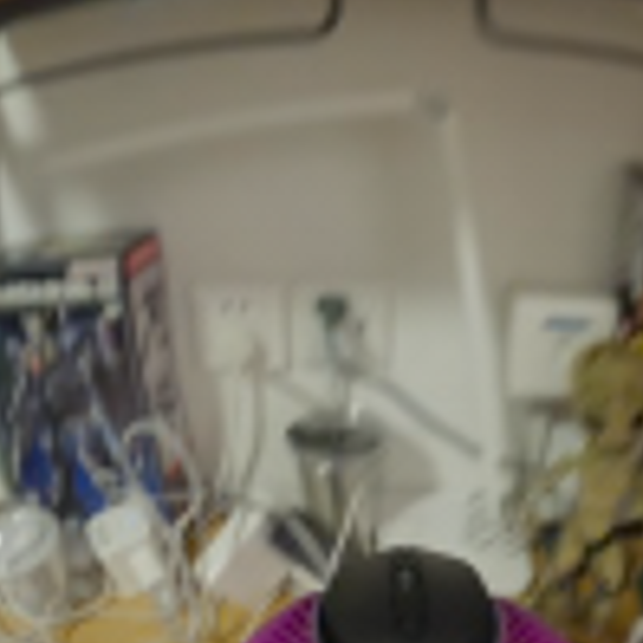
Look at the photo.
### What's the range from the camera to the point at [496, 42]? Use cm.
41.5cm.

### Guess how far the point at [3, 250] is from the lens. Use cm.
51.8cm.

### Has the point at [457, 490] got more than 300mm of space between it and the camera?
Yep.

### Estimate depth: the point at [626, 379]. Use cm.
37.6cm.

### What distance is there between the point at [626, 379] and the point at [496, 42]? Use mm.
292mm.

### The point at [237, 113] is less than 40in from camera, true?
Yep.

